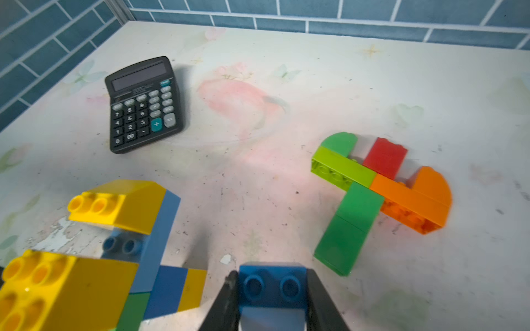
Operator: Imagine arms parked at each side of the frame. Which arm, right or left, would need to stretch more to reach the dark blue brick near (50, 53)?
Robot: right
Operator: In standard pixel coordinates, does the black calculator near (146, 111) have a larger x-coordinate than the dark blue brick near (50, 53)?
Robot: yes
